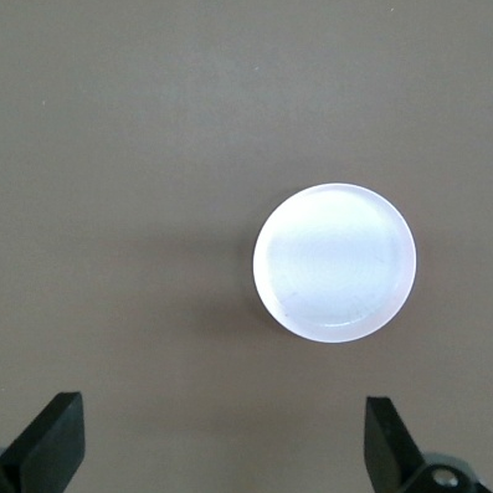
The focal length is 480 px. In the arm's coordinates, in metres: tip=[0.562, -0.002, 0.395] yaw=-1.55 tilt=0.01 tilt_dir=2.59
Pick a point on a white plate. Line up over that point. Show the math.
White plate: pixel (335, 256)
Going straight down, the gripper lands at: (249, 241)
Error right in the image ≈ 0.100 m
Error up in the image ≈ -0.018 m
Image right, in the arm's axes = (cos(yaw), sin(yaw)) = (cos(-1.55), sin(-1.55)) = (0.021, -1.000)
Image up, in the arm's axes = (-sin(yaw), cos(yaw)) = (1.000, 0.021)
Move = error right × image right + error up × image up = 0.100 × (0.021, -1.000) + (-0.018) × (1.000, 0.021) = (-0.016, -0.100) m
Target = tip + move = (0.562, -0.002) + (-0.016, -0.100) = (0.546, -0.102) m
Distance to move = √((-0.016)² + (-0.100)²) = 0.101 m
Lined up before the move (within 0.02 m)? 0.101 ≥ 0.02, so no
